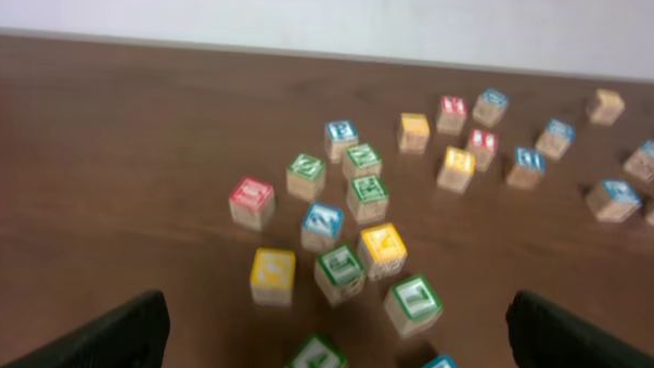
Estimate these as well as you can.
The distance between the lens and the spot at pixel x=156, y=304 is 9cm.
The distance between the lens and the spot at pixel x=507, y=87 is 53cm.
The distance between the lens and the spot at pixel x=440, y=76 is 54cm.
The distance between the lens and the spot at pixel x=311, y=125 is 44cm.
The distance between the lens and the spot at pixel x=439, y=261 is 32cm.
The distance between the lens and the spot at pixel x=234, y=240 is 32cm.
